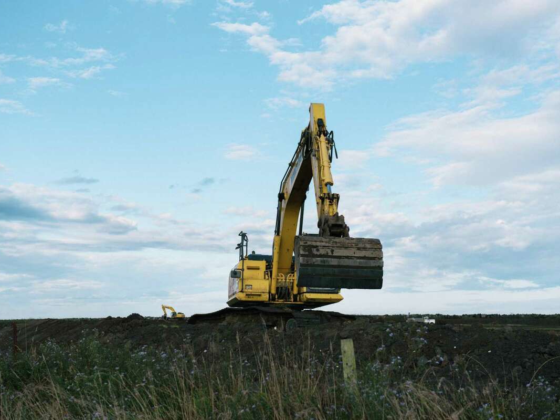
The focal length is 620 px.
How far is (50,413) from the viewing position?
27.3ft

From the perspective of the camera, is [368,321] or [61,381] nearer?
[61,381]

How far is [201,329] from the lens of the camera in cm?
1757

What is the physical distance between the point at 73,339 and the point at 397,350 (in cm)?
1508

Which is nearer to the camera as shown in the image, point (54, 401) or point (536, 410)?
point (536, 410)

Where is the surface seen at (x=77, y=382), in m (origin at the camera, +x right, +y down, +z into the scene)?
(-2.96, 2.53, 9.07)

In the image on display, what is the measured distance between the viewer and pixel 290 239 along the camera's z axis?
66.9 ft

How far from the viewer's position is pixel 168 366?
9687 millimetres

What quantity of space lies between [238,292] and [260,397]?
14.1m

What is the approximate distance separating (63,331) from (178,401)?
19808mm

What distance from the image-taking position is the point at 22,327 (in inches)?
1364

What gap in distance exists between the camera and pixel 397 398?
22.7 ft

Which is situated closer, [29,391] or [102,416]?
[102,416]

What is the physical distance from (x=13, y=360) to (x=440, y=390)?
840 cm

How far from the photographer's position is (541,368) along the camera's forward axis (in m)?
9.39

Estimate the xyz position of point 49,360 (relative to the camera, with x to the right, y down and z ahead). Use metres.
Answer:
(-4.19, 2.74, 11.29)

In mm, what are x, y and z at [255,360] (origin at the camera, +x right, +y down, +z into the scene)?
(-457, 2794, 11462)

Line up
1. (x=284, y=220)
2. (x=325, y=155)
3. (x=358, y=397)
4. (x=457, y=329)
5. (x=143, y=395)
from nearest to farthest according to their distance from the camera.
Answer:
(x=358, y=397) → (x=143, y=395) → (x=457, y=329) → (x=325, y=155) → (x=284, y=220)

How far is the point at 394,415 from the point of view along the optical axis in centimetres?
612

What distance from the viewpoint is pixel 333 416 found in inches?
262

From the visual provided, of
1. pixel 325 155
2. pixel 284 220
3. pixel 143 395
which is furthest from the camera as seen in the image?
pixel 284 220

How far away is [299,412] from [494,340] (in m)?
5.39

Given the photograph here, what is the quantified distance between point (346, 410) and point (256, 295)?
14495 mm
